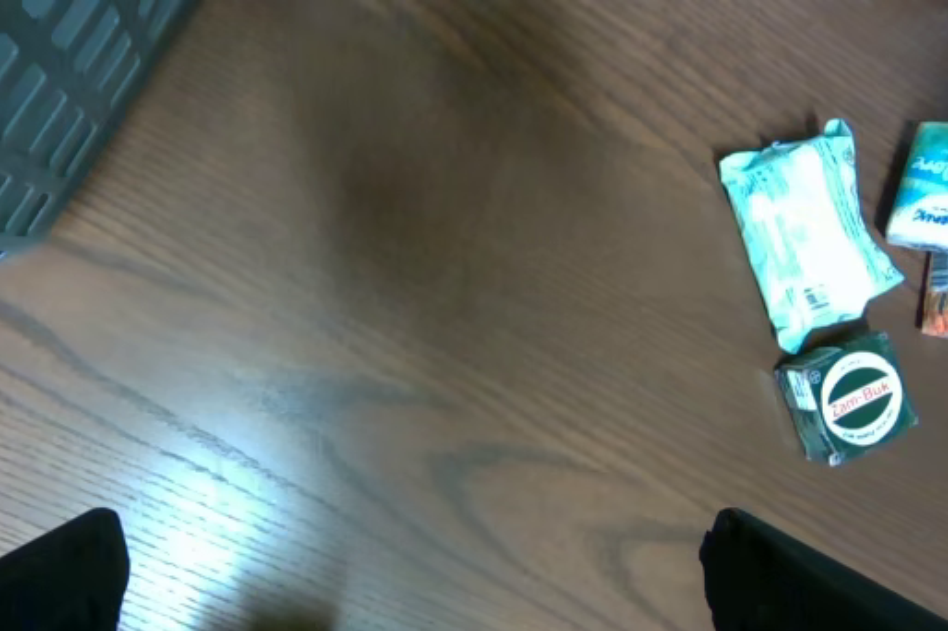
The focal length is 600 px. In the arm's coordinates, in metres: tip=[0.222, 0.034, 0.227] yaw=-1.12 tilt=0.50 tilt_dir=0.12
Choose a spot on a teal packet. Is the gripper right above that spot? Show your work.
Teal packet: at (945, 205)
Where the gripper would land: (332, 398)
Offset right in the picture: about 0.355 m
Offset up in the picture: about 0.115 m
Picture right, in the arm's axes = (cos(yaw), sin(yaw)) = (cos(-1.12), sin(-1.12)) = (0.436, -0.900)
Picture up, in the arm's axes = (-sin(yaw), cos(yaw)) = (0.900, 0.436)
Move = offset right * picture right + offset up * picture up = 0.355 * (0.436, -0.900) + 0.115 * (0.900, 0.436) = (0.258, -0.269) m
Target = tip + move = (0.222, 0.034) + (0.258, -0.269) = (0.480, -0.235) m
Length of the move = sqrt(0.258^2 + (-0.269)^2) = 0.373 m
Lined up (within 0.02 m)? 0.373 >= 0.02, so no
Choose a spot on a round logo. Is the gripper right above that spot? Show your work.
Round logo: at (862, 384)
Where the gripper would land: (332, 398)
Offset right in the picture: about 0.312 m
Offset up in the picture: about 0.009 m
Picture right, in the arm's axes = (cos(yaw), sin(yaw)) = (cos(-1.12), sin(-1.12)) = (0.436, -0.900)
Picture up, in the arm's axes = (-sin(yaw), cos(yaw)) = (0.900, 0.436)
Move = offset right * picture right + offset up * picture up = 0.312 * (0.436, -0.900) + 0.009 * (0.900, 0.436) = (0.144, -0.277) m
Target = tip + move = (0.222, 0.034) + (0.144, -0.277) = (0.366, -0.243) m
Length of the move = sqrt(0.144^2 + (-0.277)^2) = 0.312 m
Lined up (within 0.02 m)? 0.312 >= 0.02, so no
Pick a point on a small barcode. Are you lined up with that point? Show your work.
Small barcode: at (945, 264)
Where the gripper would land: (332, 398)
Offset right in the picture: about 0.377 m
Offset up in the picture: about 0.083 m
Picture right, in the arm's axes = (cos(yaw), sin(yaw)) = (cos(-1.12), sin(-1.12)) = (0.436, -0.900)
Picture up, in the arm's axes = (-sin(yaw), cos(yaw)) = (0.900, 0.436)
Move = offset right * picture right + offset up * picture up = 0.377 * (0.436, -0.900) + 0.083 * (0.900, 0.436) = (0.239, -0.303) m
Target = tip + move = (0.222, 0.034) + (0.239, -0.303) = (0.461, -0.269) m
Length of the move = sqrt(0.239^2 + (-0.303)^2) = 0.386 m
Lined up (within 0.02 m)? 0.386 >= 0.02, so no
